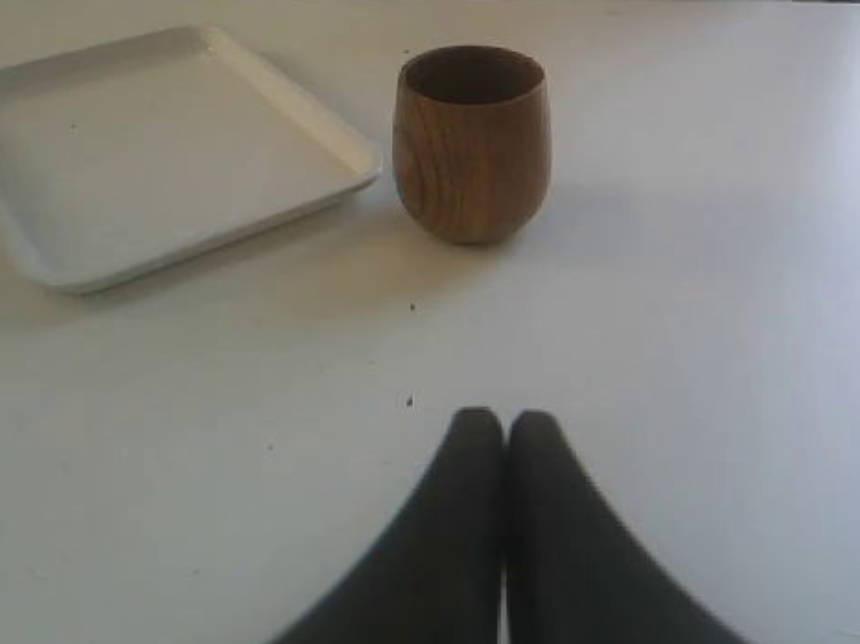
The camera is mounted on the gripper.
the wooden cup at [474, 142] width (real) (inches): 3
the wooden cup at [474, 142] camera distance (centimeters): 42
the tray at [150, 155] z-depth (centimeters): 52
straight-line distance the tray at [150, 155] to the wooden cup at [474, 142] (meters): 0.22
